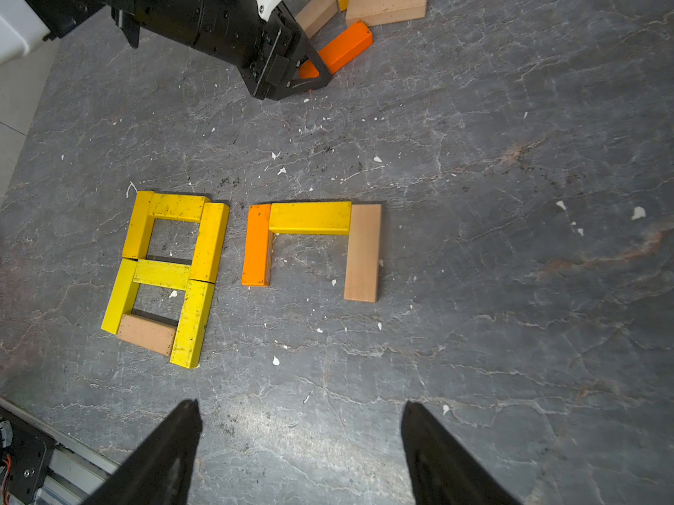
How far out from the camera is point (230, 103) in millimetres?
382

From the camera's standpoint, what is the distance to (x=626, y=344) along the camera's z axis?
23.4 cm

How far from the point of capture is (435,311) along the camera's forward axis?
0.873ft

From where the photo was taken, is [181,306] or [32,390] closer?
[181,306]

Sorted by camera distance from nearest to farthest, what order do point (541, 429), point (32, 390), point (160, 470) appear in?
point (160, 470), point (541, 429), point (32, 390)

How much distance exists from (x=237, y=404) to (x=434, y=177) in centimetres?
29.6

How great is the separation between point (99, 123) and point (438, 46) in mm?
539

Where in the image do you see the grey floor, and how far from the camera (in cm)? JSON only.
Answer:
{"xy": [527, 305], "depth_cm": 25.2}

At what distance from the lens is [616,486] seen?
8.56 inches

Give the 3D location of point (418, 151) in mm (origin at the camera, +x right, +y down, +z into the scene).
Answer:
(81, -97, 303)

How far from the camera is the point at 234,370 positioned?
0.968 feet

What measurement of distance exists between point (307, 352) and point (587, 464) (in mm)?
220

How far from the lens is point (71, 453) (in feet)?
1.059

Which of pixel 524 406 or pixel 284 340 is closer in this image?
pixel 524 406

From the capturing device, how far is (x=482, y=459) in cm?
23.5

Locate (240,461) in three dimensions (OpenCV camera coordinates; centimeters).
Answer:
(-9.8, 19.6, 27.3)

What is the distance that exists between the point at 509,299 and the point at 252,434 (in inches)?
10.49

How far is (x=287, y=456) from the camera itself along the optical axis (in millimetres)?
264
